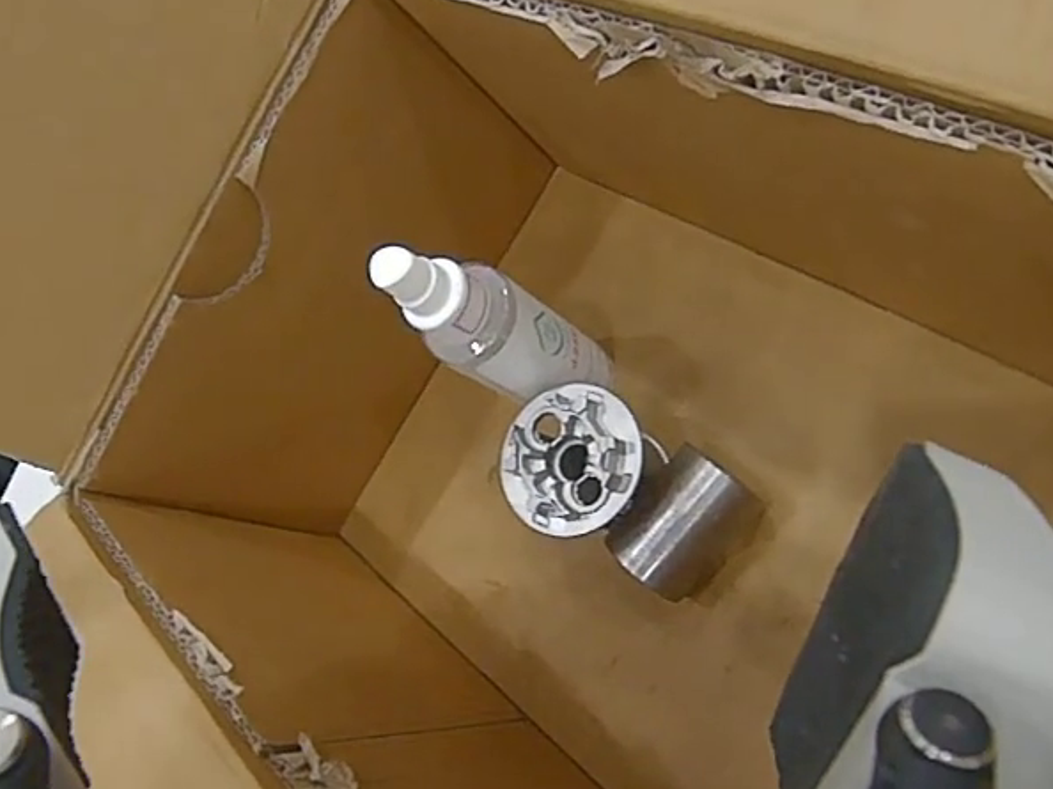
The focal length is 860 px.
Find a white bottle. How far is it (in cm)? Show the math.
Location: (479, 320)
Opposite edges: (455, 369), (515, 285)
Size in the image = sqrt((515 - 455)^2 + (369 - 285)^2) = 103 px
True size ≈ 3.7 cm
Depth = focal length * true size / size in the image = 860 * 3.7 / 103 = 30.9 cm
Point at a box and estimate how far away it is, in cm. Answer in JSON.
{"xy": [928, 0], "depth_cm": 17.3}
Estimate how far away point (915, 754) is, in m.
0.069
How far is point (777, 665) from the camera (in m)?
0.312
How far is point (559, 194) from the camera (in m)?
0.412
